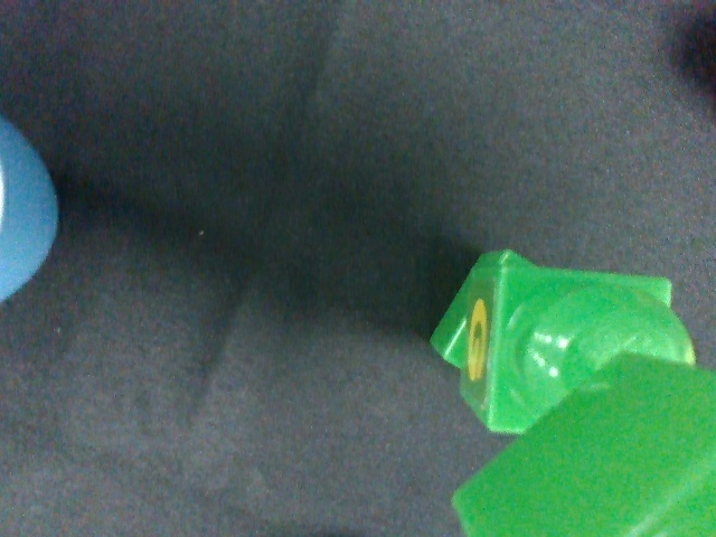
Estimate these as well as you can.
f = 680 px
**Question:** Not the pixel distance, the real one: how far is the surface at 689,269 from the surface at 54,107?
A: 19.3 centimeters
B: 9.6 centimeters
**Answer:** A: 19.3 centimeters

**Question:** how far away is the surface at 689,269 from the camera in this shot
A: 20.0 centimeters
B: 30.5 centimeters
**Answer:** A: 20.0 centimeters

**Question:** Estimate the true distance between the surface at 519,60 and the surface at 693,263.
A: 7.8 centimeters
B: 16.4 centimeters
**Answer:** A: 7.8 centimeters

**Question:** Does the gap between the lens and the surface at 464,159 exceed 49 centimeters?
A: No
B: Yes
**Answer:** A: No

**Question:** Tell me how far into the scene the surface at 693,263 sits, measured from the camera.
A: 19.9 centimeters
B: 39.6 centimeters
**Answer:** A: 19.9 centimeters

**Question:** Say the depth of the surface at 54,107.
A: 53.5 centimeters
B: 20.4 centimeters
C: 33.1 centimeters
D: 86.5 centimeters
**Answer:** B: 20.4 centimeters

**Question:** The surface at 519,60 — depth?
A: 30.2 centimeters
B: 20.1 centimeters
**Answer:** B: 20.1 centimeters

